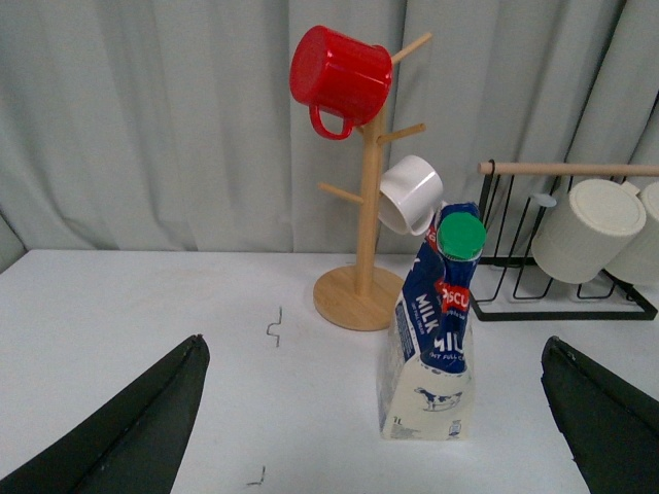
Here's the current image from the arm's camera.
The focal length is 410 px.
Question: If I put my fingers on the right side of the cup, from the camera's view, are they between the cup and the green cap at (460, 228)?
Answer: yes

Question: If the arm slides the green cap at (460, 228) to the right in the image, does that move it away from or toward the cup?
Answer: away from

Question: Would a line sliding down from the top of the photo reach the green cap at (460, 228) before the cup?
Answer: no

